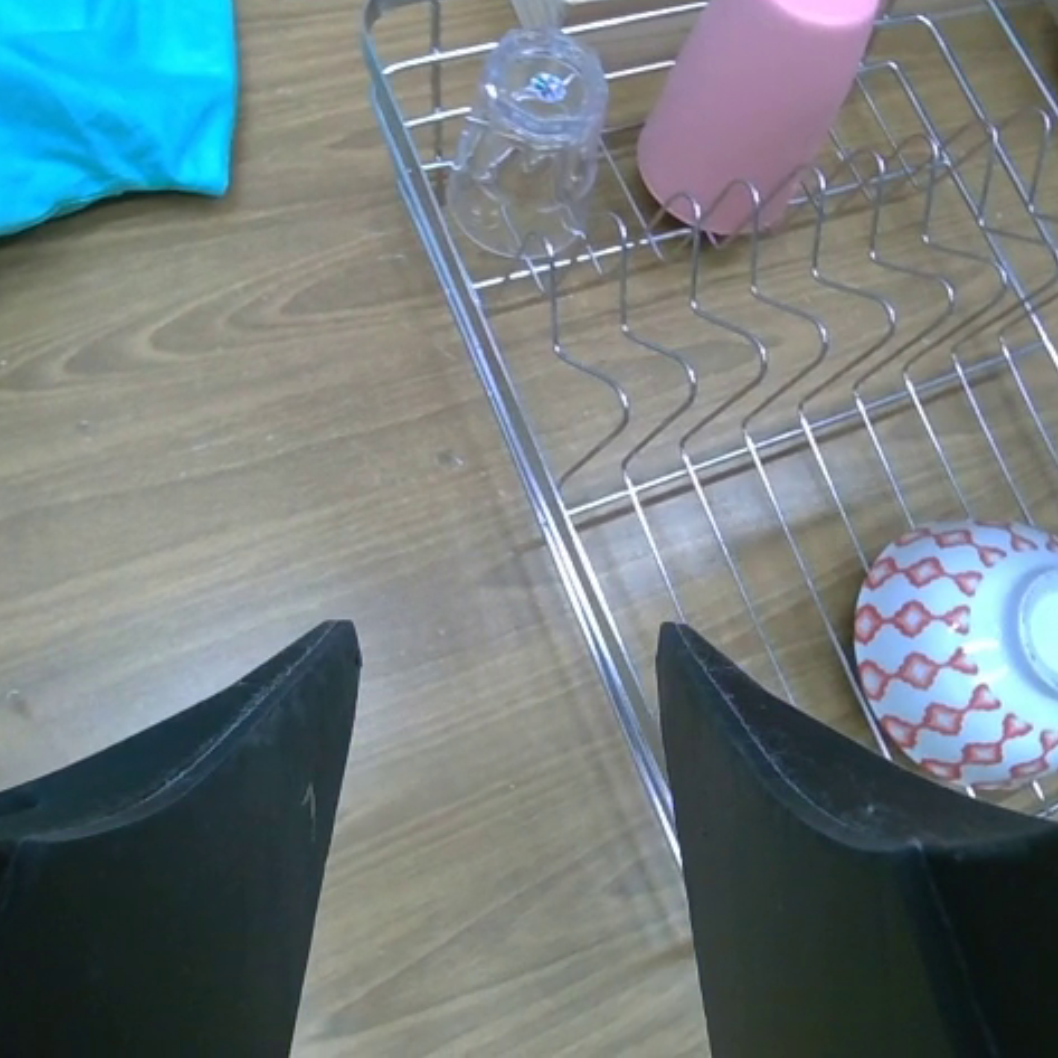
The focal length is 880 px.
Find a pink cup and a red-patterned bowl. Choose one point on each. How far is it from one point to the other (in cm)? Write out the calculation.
Pink cup: at (763, 74), depth ≈ 32.9 cm
Red-patterned bowl: at (992, 631), depth ≈ 32.9 cm
Difference in the image plane ≈ 22.8 cm
Depth difference = 32.9 − 32.9 = 0.0 cm
Distance = √(difference in the image plane² + depth difference²) = √(22.8² + 0.0²) = 22.8 cm
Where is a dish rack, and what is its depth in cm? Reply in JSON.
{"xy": [732, 414], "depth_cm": 41.8}
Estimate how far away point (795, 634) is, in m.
0.40
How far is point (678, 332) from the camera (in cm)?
42.4
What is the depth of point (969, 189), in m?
0.48
